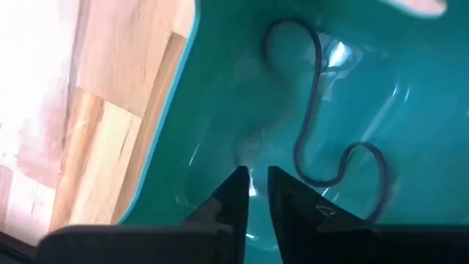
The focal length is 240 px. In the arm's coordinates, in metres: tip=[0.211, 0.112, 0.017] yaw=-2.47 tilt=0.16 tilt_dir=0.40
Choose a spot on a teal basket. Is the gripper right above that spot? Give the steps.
Teal basket: pixel (393, 100)
Spot straight below the gripper: (261, 154)
Error right in the image ≈ 0.063 m
Error up in the image ≈ 0.032 m
Image right, in the arm's axes = (cos(yaw), sin(yaw)) = (cos(-2.47), sin(-2.47)) = (-0.783, -0.622)
Image up, in the arm's axes = (-sin(yaw), cos(yaw)) = (0.622, -0.783)
Move = error right × image right + error up × image up = 0.063 × (-0.783, -0.622) + 0.032 × (0.622, -0.783) = (-0.029, -0.064) m
New position = tip + move = (0.211, 0.112) + (-0.029, -0.064) = (0.182, 0.048) m
Distance to move = √((-0.029)² + (-0.064)²) = 0.070 m
Lined up (within 0.02 m)? 0.070 ≥ 0.02, so no
